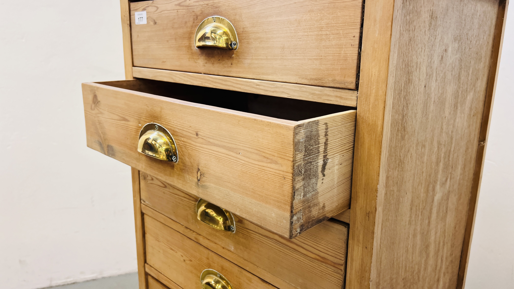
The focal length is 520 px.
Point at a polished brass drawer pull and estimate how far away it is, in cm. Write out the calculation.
Pixel: (157, 143)
Endpoints: (141, 129), (178, 160)
Size in pixels = sqrt((178 - 141)**2 + (160 - 129)**2) = 48 px
Actual size ~ 8.3 cm
Depth = focal length * actual size / size in pixels = 520 * 8.3 / 48 = 89.9 cm
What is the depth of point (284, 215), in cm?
72.1
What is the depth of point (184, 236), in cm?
120.3
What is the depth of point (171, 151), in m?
0.89
